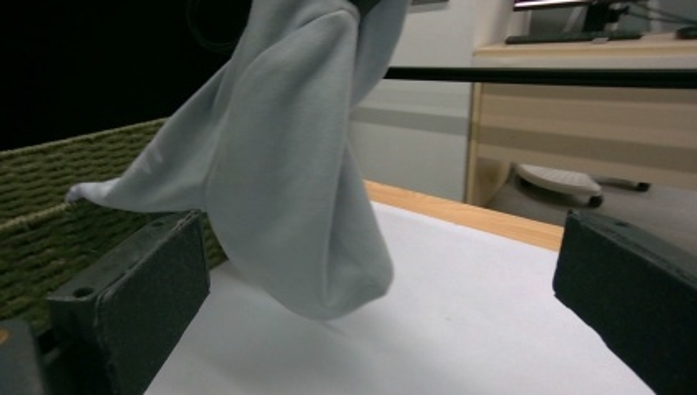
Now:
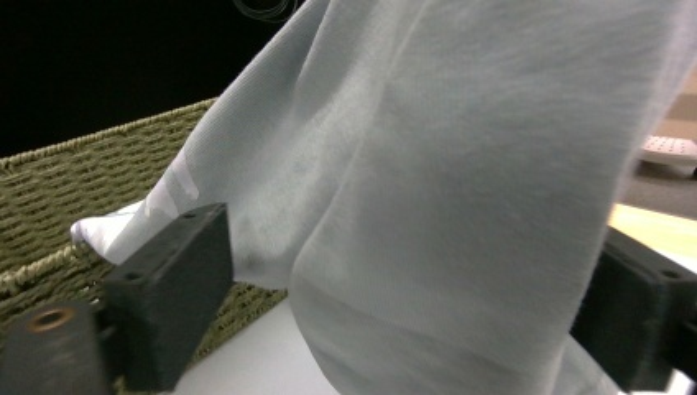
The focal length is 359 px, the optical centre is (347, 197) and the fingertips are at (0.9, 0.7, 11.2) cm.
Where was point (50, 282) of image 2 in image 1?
[50, 226]
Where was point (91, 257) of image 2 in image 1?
[79, 212]
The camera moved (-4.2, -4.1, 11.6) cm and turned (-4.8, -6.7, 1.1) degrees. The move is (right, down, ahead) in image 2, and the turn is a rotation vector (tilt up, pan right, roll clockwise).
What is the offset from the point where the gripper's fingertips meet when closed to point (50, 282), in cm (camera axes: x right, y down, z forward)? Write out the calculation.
Same point in image 1: (50, 226)
Lens distortion: small
Without the rotation = (50, 226) rotated by (4.8, 6.7, -1.1) degrees = (116, 200)
Shift in y = 200 - 282 = -82 px
Pixels from centre = 200 - 197 = 3 px
Depth = (focal length × move down - pixels from centre × move ahead) / shift = (359 × (-4.1) - 3 × 11.6) / (-82) = (-1471.9 - 34.8) / (-82) = -1506.7 / (-82) = 18.4 cm
Right of the camera ≈ -15.5 cm
Down from the camera ≈ 4.4 cm
Offset = (right, down, depth) - fingertips = (-15.5, 4.4, 18.4) - (0.9, 0.7, 11.2) = (-16.4, 3.7, 7.2) cm
Would closing now pinch that exact spot? no
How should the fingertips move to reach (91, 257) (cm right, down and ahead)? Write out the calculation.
Same point in image 1: (79, 212)
Lens distortion: small
Without the rotation = (79, 212) rotated by (4.8, 6.7, -1.1) degrees = (140, 186)
Shift in y = 186 - 257 = -71 px
Pixels from centre = 186 - 197 = -11 px
Depth = (focal length × move down - pixels from centre × move ahead) / shift = (359 × (-4.1) - (-11) × 11.6) / (-71) = (-1471.9 - (-127.6)) / (-71) = -1344.3 / (-71) = 18.9 cm
Right of the camera ≈ -13.7 cm
Down from the camera ≈ 3.2 cm
Offset = (right, down, depth) - fingertips = (-13.7, 3.2, 18.9) - (0.9, 0.7, 11.2) = (-14.6, 2.5, 7.7) cm
Would closing now pinch that exact spot? no
